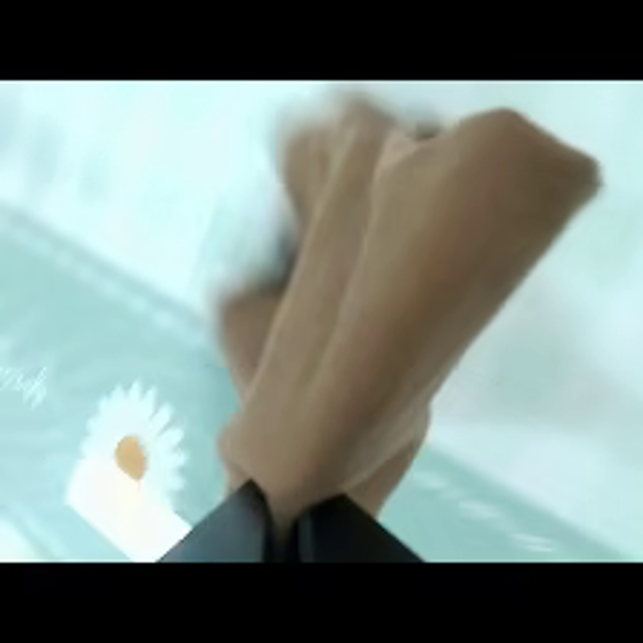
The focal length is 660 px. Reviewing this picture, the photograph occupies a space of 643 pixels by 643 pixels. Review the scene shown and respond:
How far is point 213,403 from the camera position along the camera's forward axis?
1.642 ft

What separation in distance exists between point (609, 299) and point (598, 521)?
117 mm

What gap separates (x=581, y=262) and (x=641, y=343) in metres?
0.051

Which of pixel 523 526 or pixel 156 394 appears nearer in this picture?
pixel 523 526

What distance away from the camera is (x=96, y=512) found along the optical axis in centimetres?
57.5

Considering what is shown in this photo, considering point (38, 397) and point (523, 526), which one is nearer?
point (523, 526)

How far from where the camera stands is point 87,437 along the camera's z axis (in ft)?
1.919

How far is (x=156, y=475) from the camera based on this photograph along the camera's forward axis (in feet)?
1.756

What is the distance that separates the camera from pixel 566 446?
0.357 metres

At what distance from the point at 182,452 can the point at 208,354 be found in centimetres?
8.1

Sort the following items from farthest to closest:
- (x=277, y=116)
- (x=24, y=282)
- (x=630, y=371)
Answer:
1. (x=24, y=282)
2. (x=277, y=116)
3. (x=630, y=371)

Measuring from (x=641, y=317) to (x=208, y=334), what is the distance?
0.961 ft

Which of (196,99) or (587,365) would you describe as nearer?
(587,365)

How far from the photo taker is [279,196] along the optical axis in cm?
46.5

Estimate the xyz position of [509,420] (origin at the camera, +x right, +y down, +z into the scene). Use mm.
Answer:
(131, 36, 373)

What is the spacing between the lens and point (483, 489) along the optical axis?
0.382 m

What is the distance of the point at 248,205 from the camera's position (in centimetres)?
48.2

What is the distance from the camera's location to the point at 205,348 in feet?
1.662

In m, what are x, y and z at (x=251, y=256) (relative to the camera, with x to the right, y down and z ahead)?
(-0.020, -0.073, 0.480)

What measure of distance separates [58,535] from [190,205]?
325 mm

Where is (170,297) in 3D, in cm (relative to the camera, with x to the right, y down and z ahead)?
(-8.7, -4.8, 52.9)

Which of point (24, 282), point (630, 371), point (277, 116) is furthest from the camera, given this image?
point (24, 282)

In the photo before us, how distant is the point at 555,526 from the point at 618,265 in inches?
5.65
